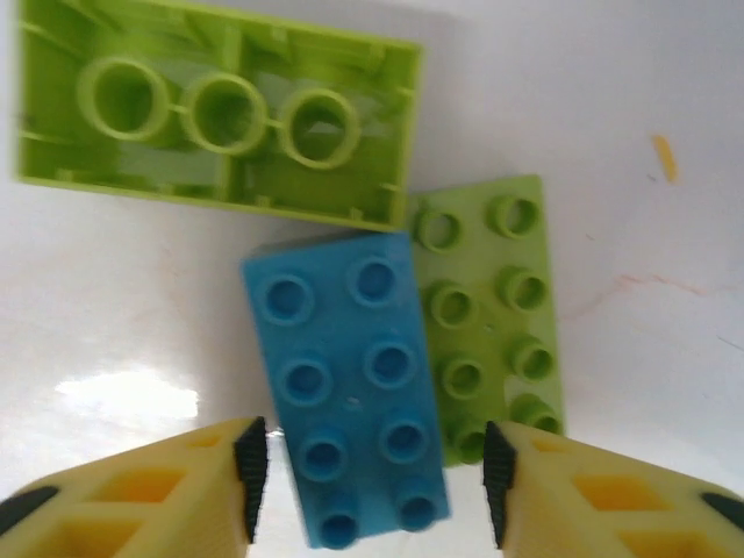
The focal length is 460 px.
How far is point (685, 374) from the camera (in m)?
0.118
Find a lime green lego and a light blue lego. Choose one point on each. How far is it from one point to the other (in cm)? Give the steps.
Lime green lego: pixel (488, 315), depth ≈ 9.9 cm
Light blue lego: pixel (350, 385), depth ≈ 8.7 cm
Difference across the image ≈ 3.2 cm
Depth difference = 9.9 - 8.7 = 1.2 cm
Straight-line distance = √(difference across the image² + depth difference²) = √(3.2² + 1.2²) = 3.4 cm
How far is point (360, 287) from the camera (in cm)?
8.3
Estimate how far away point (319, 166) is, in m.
0.080
